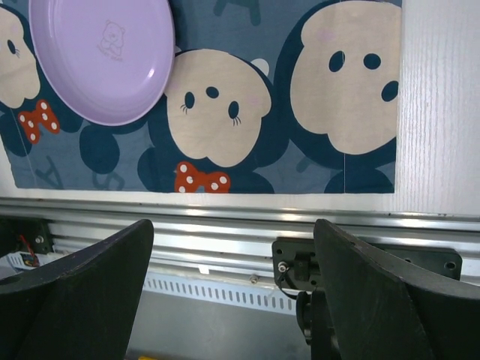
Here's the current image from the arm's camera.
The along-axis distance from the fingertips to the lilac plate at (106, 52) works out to twenty-seven centimetres.
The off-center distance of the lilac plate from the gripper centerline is sixteen centimetres left.
